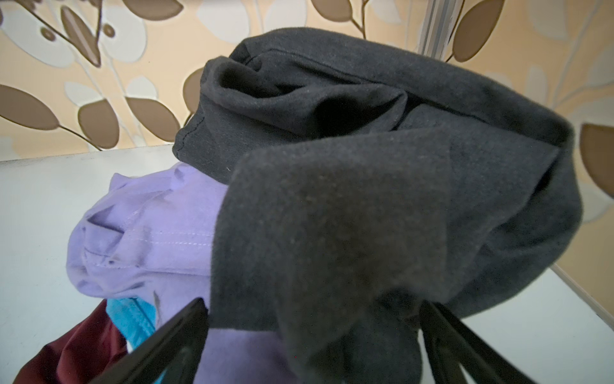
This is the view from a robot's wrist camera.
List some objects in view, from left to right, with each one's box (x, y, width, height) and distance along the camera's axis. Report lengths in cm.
- dark red cloth: [13, 300, 114, 84], 15.9 cm
- purple cloth: [67, 163, 230, 221], 14.2 cm
- blue cloth: [106, 298, 50, 51], 14.7 cm

